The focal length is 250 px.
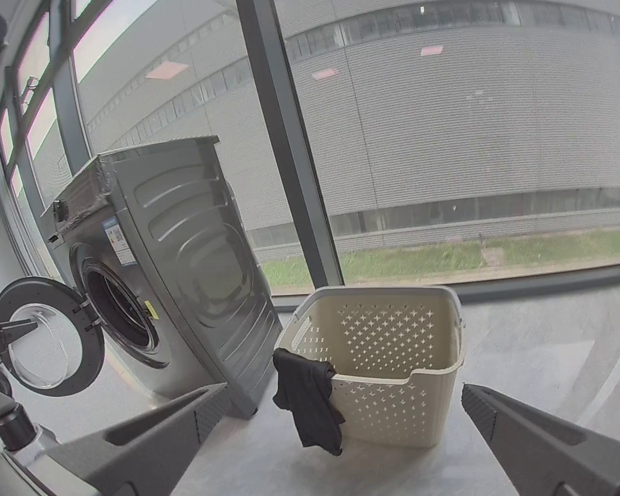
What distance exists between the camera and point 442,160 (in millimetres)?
750

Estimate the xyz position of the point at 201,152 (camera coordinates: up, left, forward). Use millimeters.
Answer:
(282, 322, 686)

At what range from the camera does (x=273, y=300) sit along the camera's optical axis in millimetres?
1272

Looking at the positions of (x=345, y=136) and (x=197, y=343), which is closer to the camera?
(x=197, y=343)

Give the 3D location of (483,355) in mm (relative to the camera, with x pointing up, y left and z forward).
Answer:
(-356, -570, 657)

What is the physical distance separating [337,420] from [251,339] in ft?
1.332

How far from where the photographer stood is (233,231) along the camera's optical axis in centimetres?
79.0

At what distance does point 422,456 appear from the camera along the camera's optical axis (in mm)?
458

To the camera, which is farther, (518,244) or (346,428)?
(518,244)

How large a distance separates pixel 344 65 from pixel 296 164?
373mm

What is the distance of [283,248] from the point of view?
112.4cm

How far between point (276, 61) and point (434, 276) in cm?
101.3

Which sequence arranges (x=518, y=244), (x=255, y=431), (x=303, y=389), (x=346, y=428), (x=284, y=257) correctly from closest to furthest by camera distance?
(x=303, y=389), (x=346, y=428), (x=255, y=431), (x=518, y=244), (x=284, y=257)

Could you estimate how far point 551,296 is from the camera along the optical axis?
743 millimetres

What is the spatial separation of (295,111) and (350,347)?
82.1 cm

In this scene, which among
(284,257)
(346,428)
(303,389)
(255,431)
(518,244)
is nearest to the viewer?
(303,389)

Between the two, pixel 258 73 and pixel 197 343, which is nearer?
pixel 197 343

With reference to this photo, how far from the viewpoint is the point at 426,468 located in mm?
426

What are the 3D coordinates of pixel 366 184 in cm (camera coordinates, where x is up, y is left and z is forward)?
(23.5, -20.3, 87.8)

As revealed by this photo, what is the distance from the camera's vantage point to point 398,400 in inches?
16.08

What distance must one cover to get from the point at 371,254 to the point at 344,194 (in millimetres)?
277

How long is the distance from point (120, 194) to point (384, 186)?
2.575 ft

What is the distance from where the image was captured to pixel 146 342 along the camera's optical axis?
747 mm
